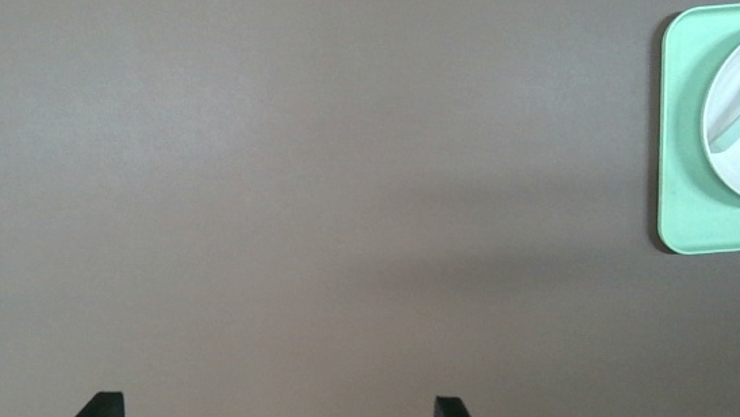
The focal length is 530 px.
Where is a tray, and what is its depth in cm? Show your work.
Position in the image: (697, 207)
Edge pixels: (699, 7), (699, 252)
Apparent size = 252 - 7 = 245 px
True size: about 26.6 cm
Depth = focal length * true size / apparent size = 530 * 26.6 / 245 = 57.5 cm
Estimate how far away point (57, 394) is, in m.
0.62
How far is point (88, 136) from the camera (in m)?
0.58
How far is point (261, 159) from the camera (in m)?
0.58
